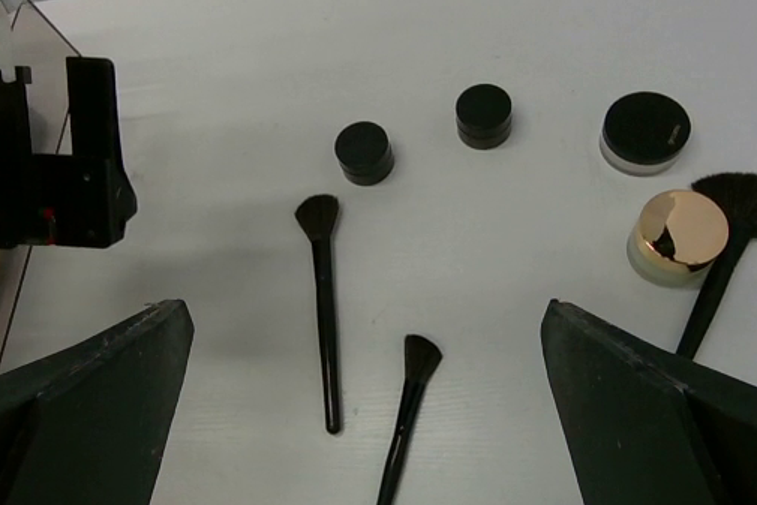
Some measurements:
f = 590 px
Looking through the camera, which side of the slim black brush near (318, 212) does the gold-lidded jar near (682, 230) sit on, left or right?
right
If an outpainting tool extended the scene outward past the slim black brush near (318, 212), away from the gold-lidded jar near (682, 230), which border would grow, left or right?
left
